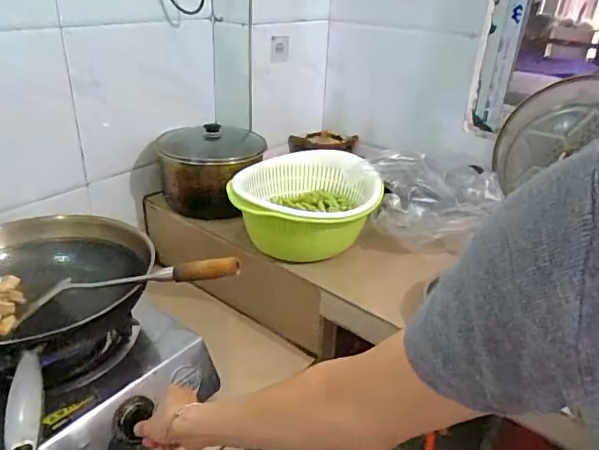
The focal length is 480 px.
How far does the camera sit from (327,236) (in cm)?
82.6

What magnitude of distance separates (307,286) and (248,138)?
0.38 m

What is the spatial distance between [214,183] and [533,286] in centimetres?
75.6

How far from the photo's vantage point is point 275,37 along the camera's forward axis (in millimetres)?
1068

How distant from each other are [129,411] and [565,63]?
2.10 m

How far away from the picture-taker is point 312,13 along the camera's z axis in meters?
1.68

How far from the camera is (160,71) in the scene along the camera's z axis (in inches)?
40.37

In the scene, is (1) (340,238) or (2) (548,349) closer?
(2) (548,349)

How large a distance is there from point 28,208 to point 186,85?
1.389 ft

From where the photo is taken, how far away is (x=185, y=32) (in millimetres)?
993

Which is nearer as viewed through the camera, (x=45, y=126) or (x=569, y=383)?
(x=569, y=383)

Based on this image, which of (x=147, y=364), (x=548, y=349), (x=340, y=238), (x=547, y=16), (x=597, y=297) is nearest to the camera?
(x=597, y=297)

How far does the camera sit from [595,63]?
1.78 meters

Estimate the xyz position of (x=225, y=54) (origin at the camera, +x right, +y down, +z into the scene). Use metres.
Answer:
(-0.170, -0.392, 1.074)

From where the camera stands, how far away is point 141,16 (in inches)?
35.84

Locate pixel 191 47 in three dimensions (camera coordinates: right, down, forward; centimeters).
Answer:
(-23.5, -38.9, 102.2)

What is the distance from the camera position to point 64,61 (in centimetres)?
83.0

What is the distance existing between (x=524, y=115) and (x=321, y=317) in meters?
0.57

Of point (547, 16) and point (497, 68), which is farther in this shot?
point (547, 16)

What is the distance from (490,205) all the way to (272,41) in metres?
0.60

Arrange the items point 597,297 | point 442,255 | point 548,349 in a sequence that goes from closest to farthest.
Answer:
1. point 597,297
2. point 548,349
3. point 442,255

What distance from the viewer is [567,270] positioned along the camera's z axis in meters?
0.22

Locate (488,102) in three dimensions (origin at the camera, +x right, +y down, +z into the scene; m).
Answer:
(0.424, -0.275, 1.047)
